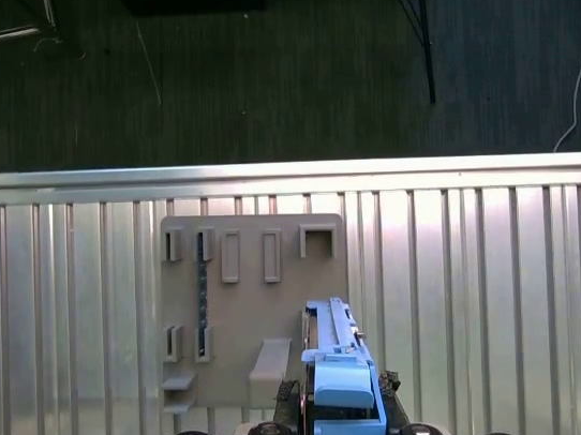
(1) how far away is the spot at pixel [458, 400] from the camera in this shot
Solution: approx. 47 centimetres
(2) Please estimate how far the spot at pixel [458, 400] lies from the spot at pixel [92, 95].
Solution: approx. 131 centimetres
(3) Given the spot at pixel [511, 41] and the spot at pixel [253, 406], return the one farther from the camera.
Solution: the spot at pixel [511, 41]
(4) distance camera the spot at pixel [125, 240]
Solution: approx. 49 centimetres
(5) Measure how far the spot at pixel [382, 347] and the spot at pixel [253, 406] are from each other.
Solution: approx. 19 centimetres
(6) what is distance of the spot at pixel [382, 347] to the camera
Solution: approx. 48 centimetres
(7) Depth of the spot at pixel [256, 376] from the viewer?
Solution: approx. 34 centimetres
